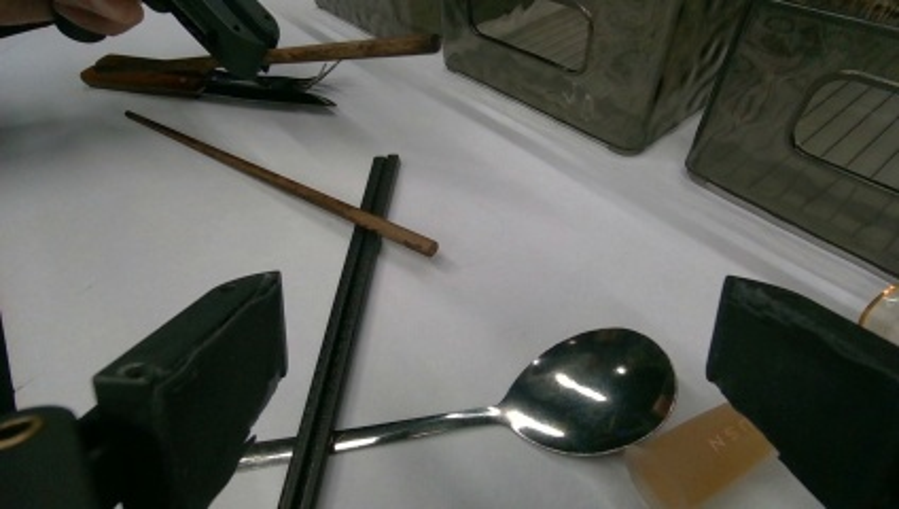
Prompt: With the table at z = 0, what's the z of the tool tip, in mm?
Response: 55 millimetres

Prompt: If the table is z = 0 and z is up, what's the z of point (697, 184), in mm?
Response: 0 millimetres

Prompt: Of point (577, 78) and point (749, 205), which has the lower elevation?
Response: point (749, 205)

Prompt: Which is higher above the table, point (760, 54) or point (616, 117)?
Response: point (760, 54)

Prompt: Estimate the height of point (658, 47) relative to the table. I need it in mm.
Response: 53 millimetres

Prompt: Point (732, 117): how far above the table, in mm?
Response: 35 millimetres

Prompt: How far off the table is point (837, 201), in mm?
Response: 20 millimetres

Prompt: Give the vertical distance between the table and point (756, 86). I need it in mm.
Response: 50 millimetres

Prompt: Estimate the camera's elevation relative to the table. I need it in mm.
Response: 144 millimetres

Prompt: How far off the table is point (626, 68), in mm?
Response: 42 millimetres

